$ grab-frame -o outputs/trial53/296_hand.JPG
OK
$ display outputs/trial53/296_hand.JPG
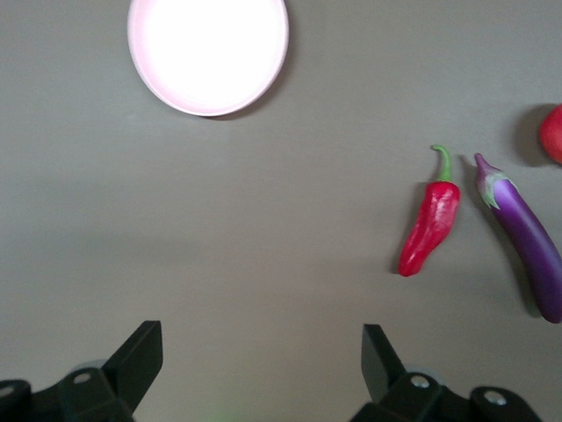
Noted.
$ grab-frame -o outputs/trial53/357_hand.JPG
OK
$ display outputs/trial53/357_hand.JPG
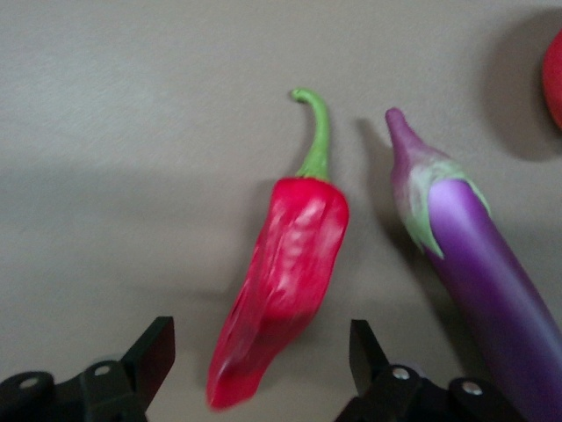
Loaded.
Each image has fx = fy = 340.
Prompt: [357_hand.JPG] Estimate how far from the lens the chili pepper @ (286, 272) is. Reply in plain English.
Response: Roughly 6.2 inches from the viewpoint.

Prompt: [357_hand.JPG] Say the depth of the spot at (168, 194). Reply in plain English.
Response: About 7.3 inches.

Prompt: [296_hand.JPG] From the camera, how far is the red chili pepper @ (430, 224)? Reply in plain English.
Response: The depth is 16.8 inches.

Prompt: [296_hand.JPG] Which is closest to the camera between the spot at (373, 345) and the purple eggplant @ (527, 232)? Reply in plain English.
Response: I'd say the spot at (373, 345).

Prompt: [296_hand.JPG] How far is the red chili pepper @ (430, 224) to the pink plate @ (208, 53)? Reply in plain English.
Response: It comes to 14.0 inches.

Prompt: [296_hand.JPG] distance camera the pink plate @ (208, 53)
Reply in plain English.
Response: It's 17.1 inches away.

